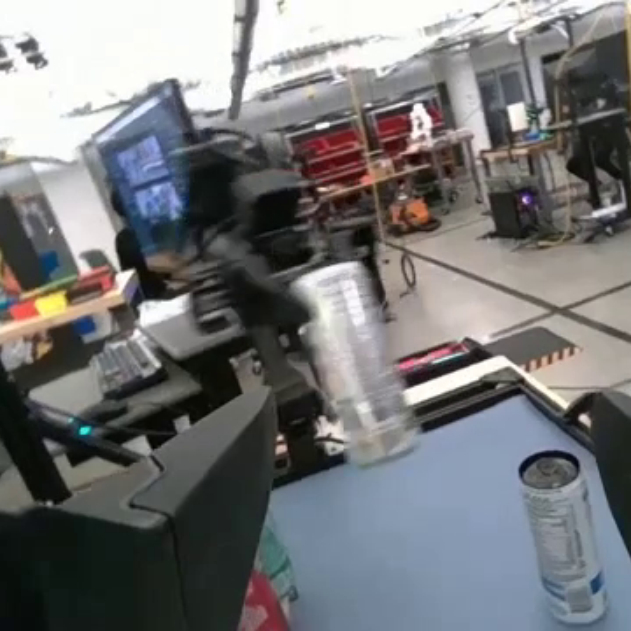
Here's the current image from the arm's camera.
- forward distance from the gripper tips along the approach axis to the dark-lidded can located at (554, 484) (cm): 30.6
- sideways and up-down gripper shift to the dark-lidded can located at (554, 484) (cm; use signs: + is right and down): (12.6, 24.7)
